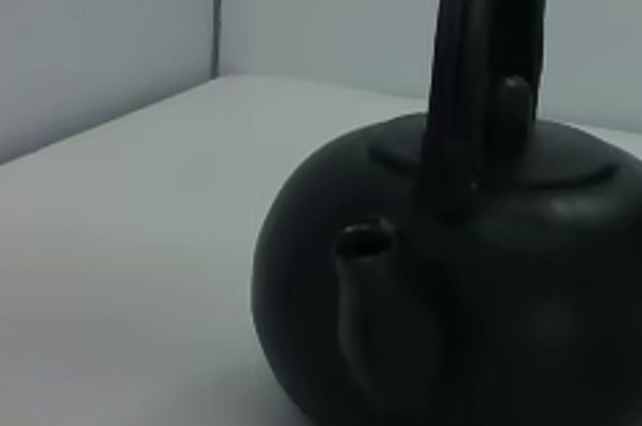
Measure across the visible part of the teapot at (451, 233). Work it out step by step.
Actual span ≈ 11.6 cm
Edge pixels: (259, 338), (613, 146)
Span in pixels = sqrt((613 - 259)^2 + (338 - 146)^2) = 403 px
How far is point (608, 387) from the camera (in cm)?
43.5
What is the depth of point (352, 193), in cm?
44.9
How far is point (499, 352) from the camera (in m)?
0.424
